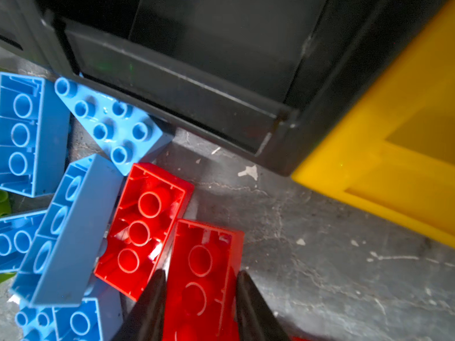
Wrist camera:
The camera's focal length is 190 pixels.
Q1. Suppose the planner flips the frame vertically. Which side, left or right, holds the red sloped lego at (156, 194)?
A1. left

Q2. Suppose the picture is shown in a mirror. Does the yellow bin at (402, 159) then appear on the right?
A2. no

